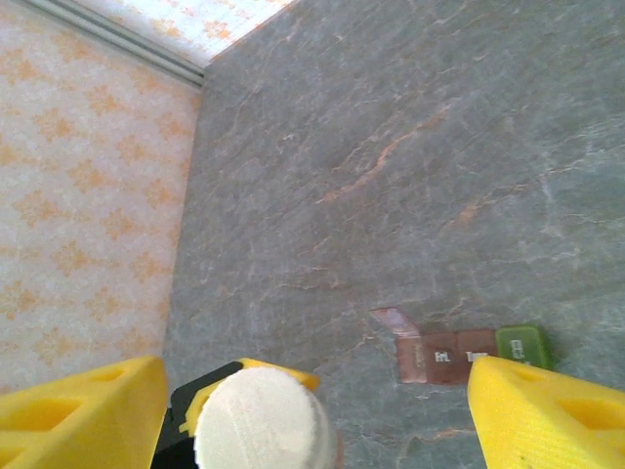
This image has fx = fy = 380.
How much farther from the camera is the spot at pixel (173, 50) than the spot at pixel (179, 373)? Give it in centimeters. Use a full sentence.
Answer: The depth of the spot at pixel (173, 50) minus the depth of the spot at pixel (179, 373) comes out to 11.8 centimetres.
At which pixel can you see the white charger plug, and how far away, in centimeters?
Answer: I can't see the white charger plug here.
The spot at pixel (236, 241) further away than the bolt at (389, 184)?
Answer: I can't see the bolt here.
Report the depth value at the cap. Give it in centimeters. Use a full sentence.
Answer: The cap lies at roughly 12.5 centimetres from the camera.
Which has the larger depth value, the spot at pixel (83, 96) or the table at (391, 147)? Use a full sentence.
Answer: For the spot at pixel (83, 96) versus the table at (391, 147), the deeper object is the spot at pixel (83, 96).
